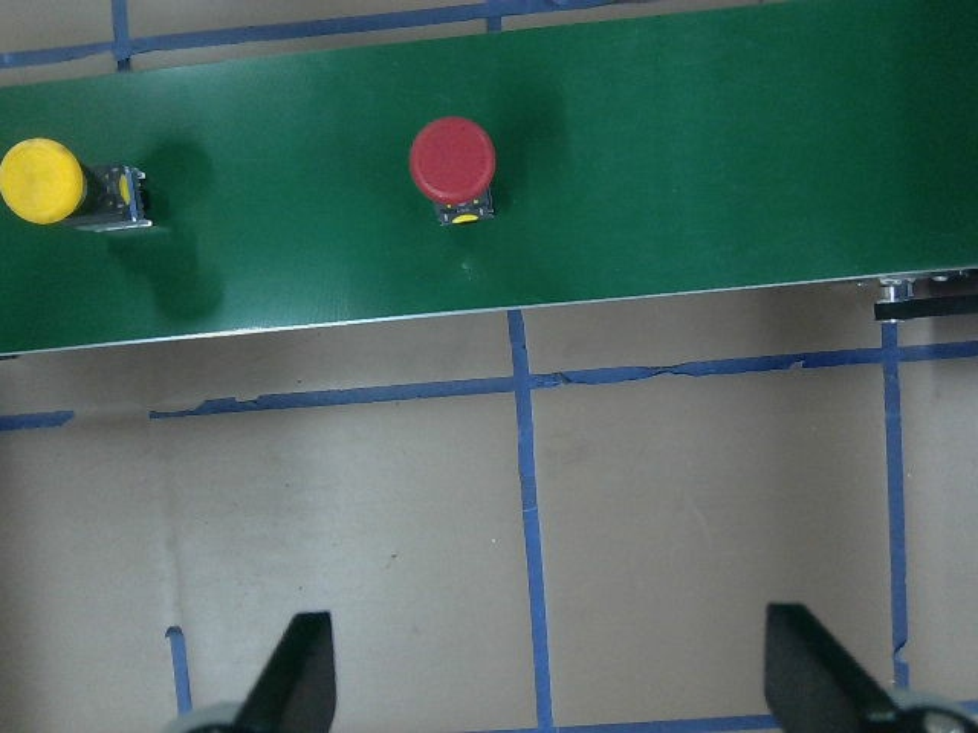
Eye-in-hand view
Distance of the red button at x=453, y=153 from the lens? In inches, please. 13 in.
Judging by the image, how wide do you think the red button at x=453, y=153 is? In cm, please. 4 cm.
